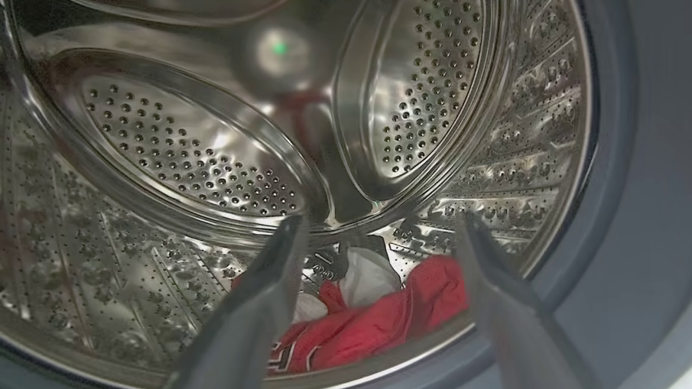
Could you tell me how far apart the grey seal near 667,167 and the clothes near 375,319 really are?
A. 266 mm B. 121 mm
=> A
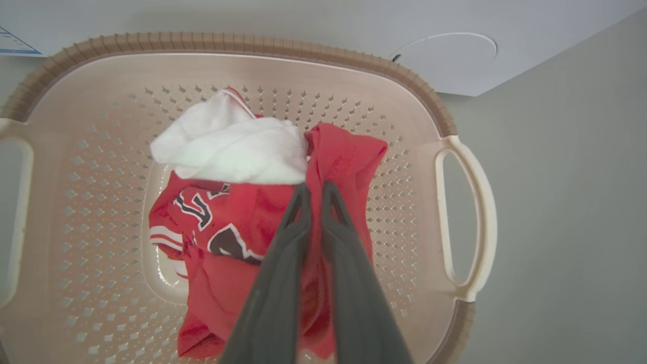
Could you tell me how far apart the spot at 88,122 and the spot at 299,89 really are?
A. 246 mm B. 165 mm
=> B
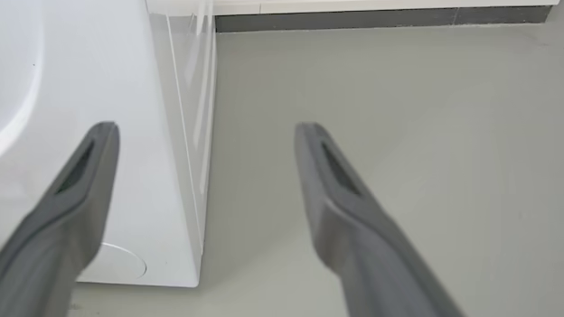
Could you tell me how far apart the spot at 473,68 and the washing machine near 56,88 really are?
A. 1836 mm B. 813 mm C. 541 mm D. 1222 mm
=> B
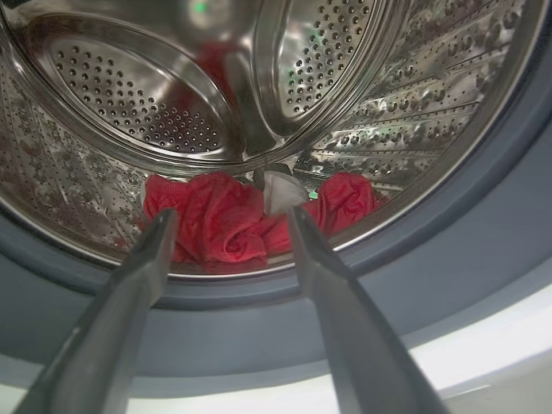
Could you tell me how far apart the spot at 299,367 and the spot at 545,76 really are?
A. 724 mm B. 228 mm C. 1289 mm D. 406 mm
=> B
